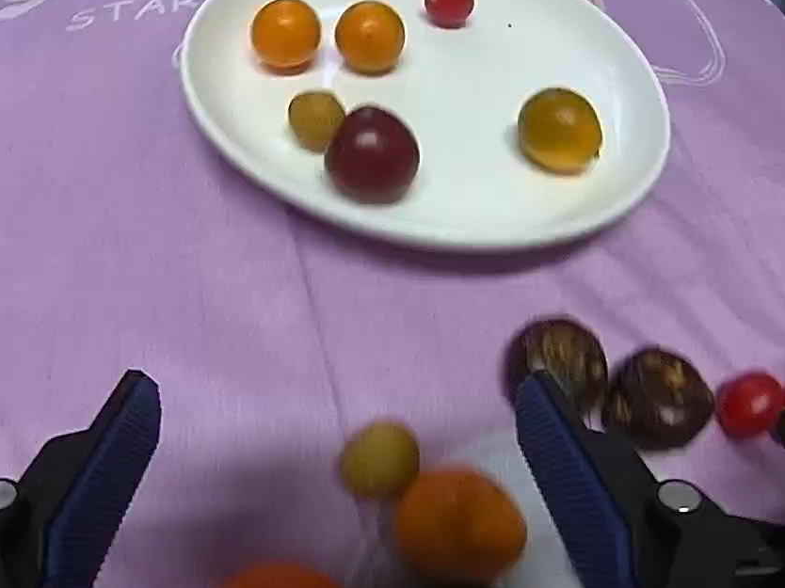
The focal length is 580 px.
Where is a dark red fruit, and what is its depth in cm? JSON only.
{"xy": [373, 150], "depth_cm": 22.7}
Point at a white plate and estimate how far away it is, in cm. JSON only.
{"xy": [530, 36], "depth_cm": 34.3}
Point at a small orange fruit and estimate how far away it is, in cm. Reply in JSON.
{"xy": [456, 524], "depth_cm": 14.8}
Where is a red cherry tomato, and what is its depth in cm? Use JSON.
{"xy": [749, 405], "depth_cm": 18.4}
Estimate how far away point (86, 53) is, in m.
0.31
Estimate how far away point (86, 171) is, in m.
0.26
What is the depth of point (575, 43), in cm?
32.8
